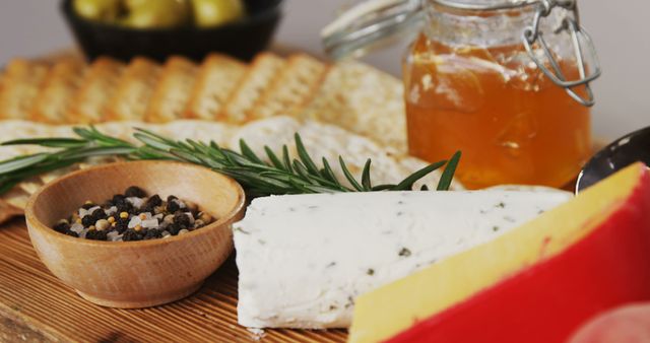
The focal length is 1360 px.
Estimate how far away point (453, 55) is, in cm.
53.9
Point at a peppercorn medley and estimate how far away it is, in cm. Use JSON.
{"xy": [133, 218], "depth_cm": 48.8}
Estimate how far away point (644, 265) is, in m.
0.408
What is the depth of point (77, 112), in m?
0.637
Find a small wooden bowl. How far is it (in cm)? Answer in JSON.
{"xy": [141, 257], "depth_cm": 46.2}
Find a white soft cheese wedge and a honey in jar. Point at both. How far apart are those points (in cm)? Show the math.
White soft cheese wedge: pixel (359, 246), depth ≈ 45.0 cm
Honey in jar: pixel (494, 116), depth ≈ 53.8 cm
Difference in the image plane ≈ 7.3 cm
Depth difference = 53.8 − 45.0 = 8.8 cm
Distance = √(difference in the image plane² + depth difference²) = √(7.3² + 8.8²) = 11.4 cm
